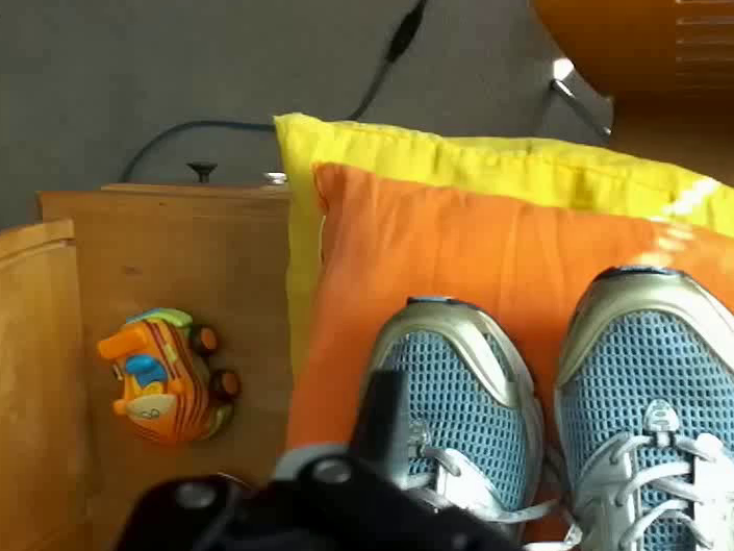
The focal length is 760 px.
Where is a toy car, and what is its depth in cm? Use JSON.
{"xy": [179, 395], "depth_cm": 63.8}
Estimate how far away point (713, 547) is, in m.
0.315
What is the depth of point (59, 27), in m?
1.622
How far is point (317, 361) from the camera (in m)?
0.443
